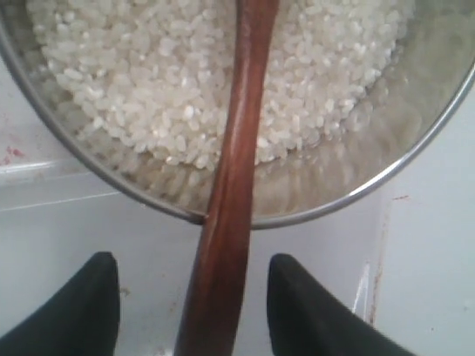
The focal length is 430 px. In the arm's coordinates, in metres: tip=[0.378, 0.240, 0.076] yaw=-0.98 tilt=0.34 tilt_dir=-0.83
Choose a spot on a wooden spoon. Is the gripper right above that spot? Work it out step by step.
Wooden spoon: pixel (214, 296)
Where the gripper would land: (193, 303)
Gap right in the picture ≈ 0.005 m
Gap up in the picture ≈ 0.002 m
Picture right, in the arm's axes = (cos(yaw), sin(yaw)) = (cos(-0.98), sin(-0.98)) = (0.557, -0.830)
Picture up, in the arm's axes = (-sin(yaw), cos(yaw)) = (0.830, 0.557)
Move = gap right · picture right + gap up · picture up = 0.005 · (0.557, -0.830) + 0.002 · (0.830, 0.557) = (0.004, -0.003) m
Target = tip + move = (0.378, 0.240) + (0.004, -0.003) = (0.382, 0.237) m
Length of the move = √(0.004² + (-0.003)²) = 0.005 m
Lined up (within 0.02 m)? 0.005 < 0.02, so yes
